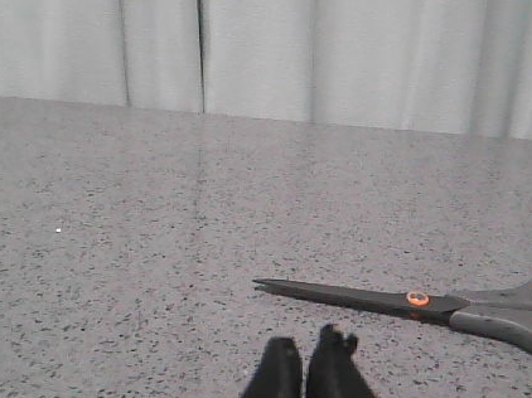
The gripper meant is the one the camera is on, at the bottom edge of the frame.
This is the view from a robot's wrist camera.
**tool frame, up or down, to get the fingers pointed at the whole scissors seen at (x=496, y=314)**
down

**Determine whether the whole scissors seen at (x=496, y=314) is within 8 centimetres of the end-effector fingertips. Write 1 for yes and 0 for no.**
0

